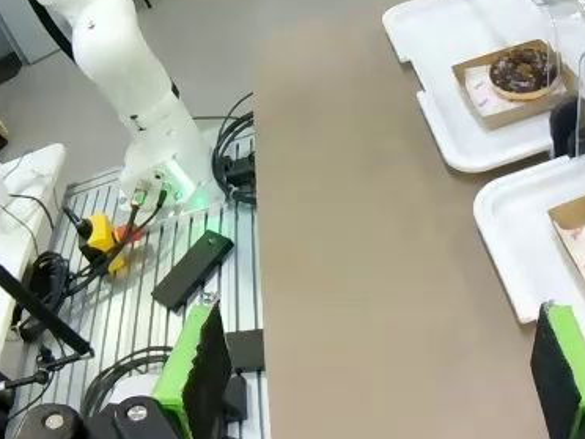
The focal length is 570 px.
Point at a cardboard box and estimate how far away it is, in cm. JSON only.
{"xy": [489, 120], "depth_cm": 70.2}
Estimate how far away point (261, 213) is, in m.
0.735
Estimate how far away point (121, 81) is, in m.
0.862
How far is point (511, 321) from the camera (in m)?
0.521
